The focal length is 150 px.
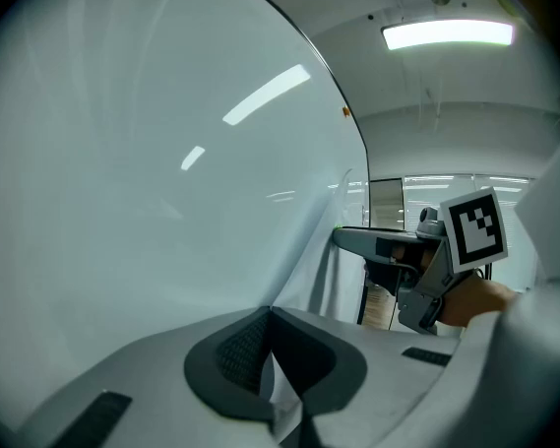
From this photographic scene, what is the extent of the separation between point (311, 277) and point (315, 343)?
0.091m

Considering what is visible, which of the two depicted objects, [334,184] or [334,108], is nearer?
[334,184]

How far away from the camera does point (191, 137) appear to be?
0.205 feet

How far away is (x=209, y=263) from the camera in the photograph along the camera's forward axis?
0.231 ft

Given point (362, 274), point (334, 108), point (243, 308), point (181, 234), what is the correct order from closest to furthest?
point (181, 234), point (243, 308), point (334, 108), point (362, 274)

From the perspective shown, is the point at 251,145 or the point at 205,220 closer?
the point at 205,220

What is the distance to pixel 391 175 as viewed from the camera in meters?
2.082

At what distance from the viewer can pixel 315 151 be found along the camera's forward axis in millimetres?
167

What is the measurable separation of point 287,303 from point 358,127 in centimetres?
61.4

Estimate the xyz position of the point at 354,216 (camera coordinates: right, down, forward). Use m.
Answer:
(0.169, -0.019, 0.320)

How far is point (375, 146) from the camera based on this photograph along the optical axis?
2238 mm

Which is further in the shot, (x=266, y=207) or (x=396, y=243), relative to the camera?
(x=396, y=243)

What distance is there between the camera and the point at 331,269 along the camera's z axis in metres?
0.190

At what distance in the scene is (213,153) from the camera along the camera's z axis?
2.86 inches

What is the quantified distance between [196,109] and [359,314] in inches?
27.66

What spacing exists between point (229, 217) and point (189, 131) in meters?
0.051

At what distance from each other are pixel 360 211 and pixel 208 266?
1.327 ft

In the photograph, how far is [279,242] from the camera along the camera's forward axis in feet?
0.374

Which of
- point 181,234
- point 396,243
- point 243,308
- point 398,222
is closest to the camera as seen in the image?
point 181,234

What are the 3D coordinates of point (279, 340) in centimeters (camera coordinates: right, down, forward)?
(0.0, 7.9, 8.5)

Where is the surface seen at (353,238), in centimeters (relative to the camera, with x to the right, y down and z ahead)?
(8.7, 1.7, 16.6)

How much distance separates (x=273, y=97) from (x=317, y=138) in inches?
3.23

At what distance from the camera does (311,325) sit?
7.4 cm
